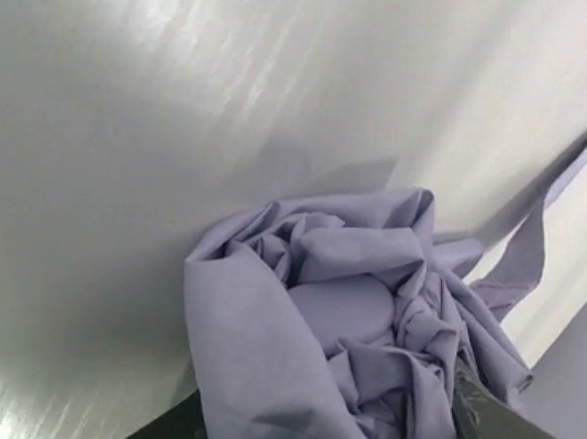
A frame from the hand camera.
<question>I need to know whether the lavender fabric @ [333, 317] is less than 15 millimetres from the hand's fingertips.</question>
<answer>No</answer>
